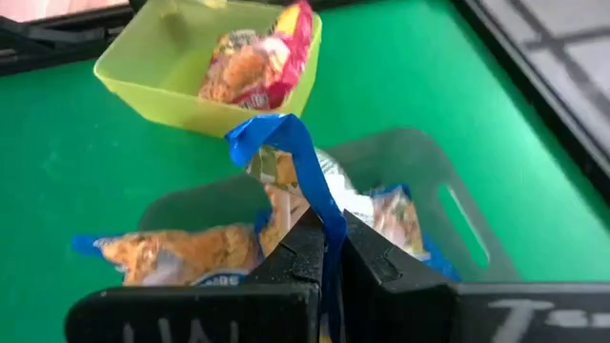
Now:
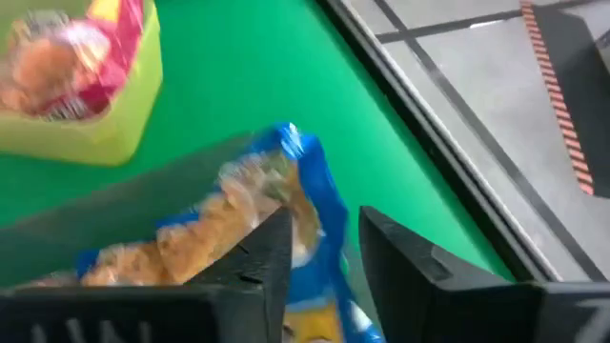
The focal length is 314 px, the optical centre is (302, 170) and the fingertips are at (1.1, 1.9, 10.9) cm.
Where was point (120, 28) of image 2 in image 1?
[296, 41]
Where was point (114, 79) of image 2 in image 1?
[291, 79]
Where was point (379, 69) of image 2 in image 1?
[528, 78]
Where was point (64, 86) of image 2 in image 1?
[253, 84]
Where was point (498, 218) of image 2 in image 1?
out of view
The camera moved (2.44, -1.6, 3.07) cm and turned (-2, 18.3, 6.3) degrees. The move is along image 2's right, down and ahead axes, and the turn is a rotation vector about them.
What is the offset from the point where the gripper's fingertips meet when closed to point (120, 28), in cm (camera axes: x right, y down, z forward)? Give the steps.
In image 1: (296, 41)
Lens distortion: small
Corrected for the turn = (296, 41) rotated by (2, -18.3, -6.3) degrees = (174, 26)
Shift in x = 174 − 120 = 54 px
Pixels from centre = 174 − 302 = -128 px
Depth = (focal length × move right − pixels from centre × move ahead) ÷ shift = (314 × 2.44 − (-128) × 3.07) ÷ 54 = (766.16 − (-392.96)) ÷ 54 = 1159.12 ÷ 54 = 21.5 cm
Right of the camera ≈ -12.7 cm
Down from the camera ≈ -9.9 cm
Offset = (right, down, depth) − fingertips = (-12.7, -9.9, 21.5) − (1.1, 1.9, 10.9) = (-13.8, -11.8, 10.6) cm
Between the fingers? no
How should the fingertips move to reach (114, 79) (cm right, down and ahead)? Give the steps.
In image 1: (291, 79)
Lens distortion: small
Corrected for the turn = (291, 79) rotated by (2, -18.3, -6.3) degrees = (173, 68)
Shift in x = 173 − 114 = 59 px
Pixels from centre = 173 − 302 = -129 px
Depth = (focal length × move right − pixels from centre × move ahead) ÷ shift = (314 × 2.44 − (-129) × 3.07) ÷ 59 = (766.16 − (-396.03)) ÷ 59 = 1162.19 ÷ 59 = 19.7 cm
Right of the camera ≈ -12.0 cm
Down from the camera ≈ -5.8 cm
Offset = (right, down, depth) − fingertips = (-12.0, -5.8, 19.7) − (1.1, 1.9, 10.9) = (-13.1, -7.7, 8.8) cm
Between the fingers? no
